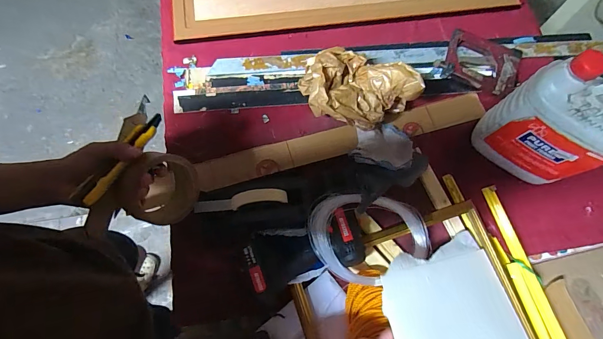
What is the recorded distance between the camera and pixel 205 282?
0.596 m

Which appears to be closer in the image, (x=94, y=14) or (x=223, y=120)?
(x=223, y=120)

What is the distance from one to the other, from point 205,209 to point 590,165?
650mm

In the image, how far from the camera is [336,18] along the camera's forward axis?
771 mm

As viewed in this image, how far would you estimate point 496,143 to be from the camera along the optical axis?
24.95 inches

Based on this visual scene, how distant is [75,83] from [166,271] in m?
0.998

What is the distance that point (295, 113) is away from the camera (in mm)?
699

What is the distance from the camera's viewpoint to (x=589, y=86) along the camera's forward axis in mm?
481

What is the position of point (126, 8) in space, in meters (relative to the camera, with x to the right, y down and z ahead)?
(-0.899, -0.829, 1.679)

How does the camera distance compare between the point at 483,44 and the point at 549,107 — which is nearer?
the point at 549,107

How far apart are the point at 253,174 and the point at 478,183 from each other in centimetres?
48.8

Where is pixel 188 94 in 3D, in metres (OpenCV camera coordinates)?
(-0.242, -0.161, 0.702)

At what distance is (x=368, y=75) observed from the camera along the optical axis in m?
0.638

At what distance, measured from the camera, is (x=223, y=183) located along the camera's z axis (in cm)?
62.1

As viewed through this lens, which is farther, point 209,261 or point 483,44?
point 483,44

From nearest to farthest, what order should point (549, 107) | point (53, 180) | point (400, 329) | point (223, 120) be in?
point (53, 180) < point (400, 329) < point (549, 107) < point (223, 120)

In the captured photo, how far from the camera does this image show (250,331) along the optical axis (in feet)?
1.846

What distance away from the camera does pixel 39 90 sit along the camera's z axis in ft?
5.052

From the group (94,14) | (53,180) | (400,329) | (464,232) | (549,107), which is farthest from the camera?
(94,14)

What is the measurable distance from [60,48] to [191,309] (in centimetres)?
165.2

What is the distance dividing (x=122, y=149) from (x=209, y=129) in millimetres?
291

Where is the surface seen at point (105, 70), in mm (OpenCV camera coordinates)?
(-935, -472, 1553)

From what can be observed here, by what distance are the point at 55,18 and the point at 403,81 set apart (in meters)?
1.937
